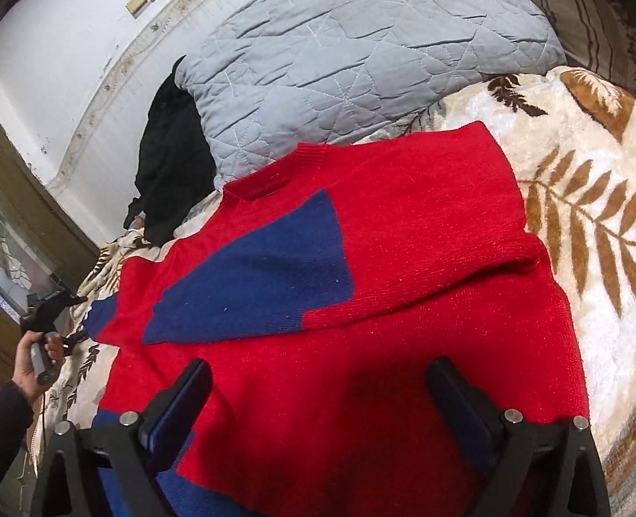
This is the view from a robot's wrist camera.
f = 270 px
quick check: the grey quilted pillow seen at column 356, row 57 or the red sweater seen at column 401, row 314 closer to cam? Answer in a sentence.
It's the red sweater.
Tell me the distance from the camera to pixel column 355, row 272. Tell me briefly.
Roughly 14.9 cm.
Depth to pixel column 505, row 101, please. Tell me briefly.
18.9 cm, roughly.
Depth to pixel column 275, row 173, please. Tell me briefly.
30.6 cm from the camera.
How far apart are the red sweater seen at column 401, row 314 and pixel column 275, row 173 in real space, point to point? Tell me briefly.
Roughly 23.9 cm.
